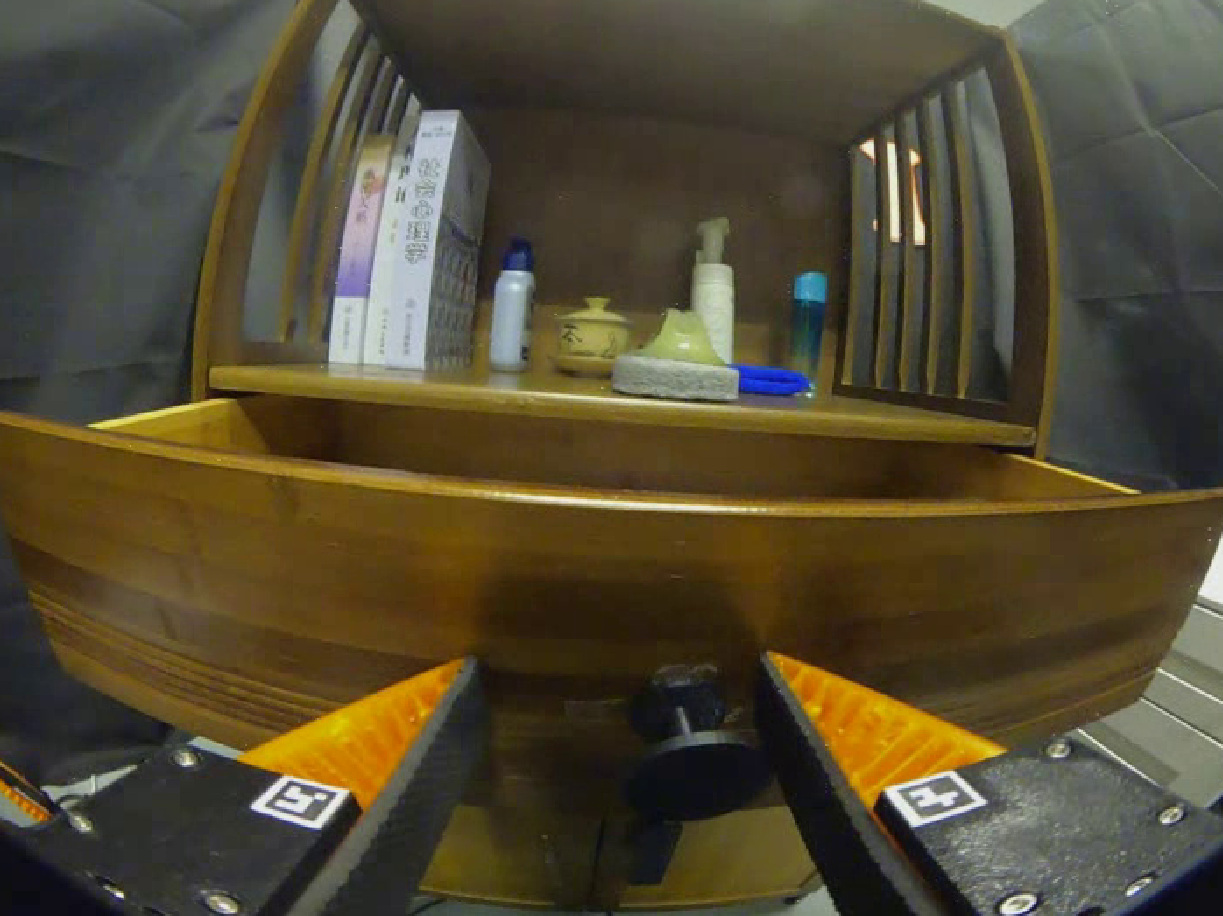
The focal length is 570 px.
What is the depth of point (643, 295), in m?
0.629
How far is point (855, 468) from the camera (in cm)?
40.1
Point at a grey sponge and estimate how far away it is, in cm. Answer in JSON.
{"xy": [650, 377], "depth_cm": 31.0}
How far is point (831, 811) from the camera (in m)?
0.073
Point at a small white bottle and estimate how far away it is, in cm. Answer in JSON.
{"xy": [510, 293], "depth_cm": 48.8}
